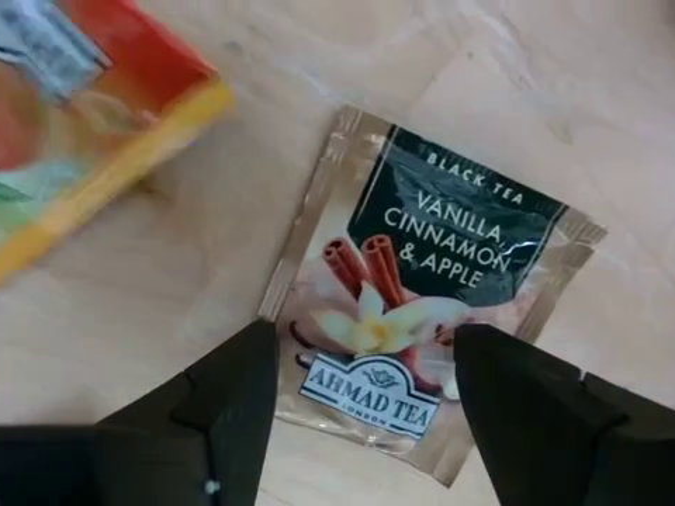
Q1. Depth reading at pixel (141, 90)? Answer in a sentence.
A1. The picture puts pixel (141, 90) at a depth of 8cm.

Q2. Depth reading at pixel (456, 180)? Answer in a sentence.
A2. The picture puts pixel (456, 180) at a depth of 11cm.

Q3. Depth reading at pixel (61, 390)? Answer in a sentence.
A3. The picture puts pixel (61, 390) at a depth of 10cm.

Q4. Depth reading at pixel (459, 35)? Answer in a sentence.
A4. The picture puts pixel (459, 35) at a depth of 10cm.

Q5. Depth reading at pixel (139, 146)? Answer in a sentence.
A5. The picture puts pixel (139, 146) at a depth of 8cm.

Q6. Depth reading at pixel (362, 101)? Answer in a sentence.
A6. The picture puts pixel (362, 101) at a depth of 10cm.

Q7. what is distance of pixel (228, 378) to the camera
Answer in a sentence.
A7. The depth of pixel (228, 378) is 7cm.

